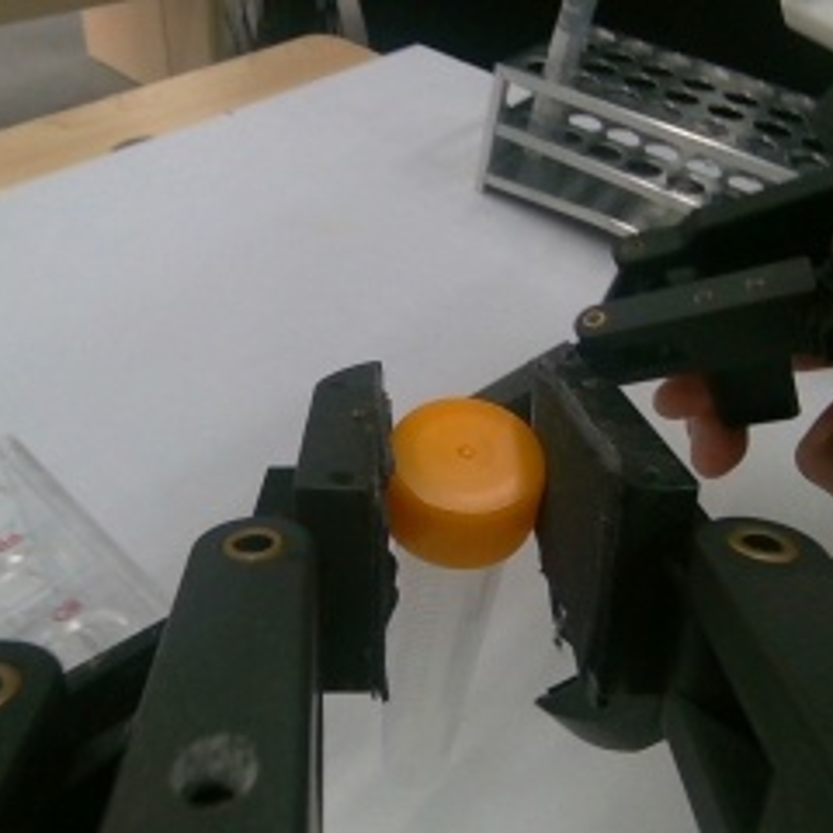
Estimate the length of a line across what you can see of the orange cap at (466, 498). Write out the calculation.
True span ≈ 2.2 cm
Endpoints: (466, 400), (466, 567)
Span in pixels = 567 − 400 = 167 px
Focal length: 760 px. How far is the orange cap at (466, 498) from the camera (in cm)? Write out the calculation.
Depth = focal length × true span / span in pixels = 760 × 2.2 / 167 = 10.0 cm
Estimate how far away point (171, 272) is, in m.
0.36
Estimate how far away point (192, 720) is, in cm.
5.2
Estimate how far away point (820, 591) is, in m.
0.07
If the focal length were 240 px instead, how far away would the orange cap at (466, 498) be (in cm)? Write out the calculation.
Depth = focal length × true span / span in pixels = 240 × 2.2 / 167 = 3.2 cm
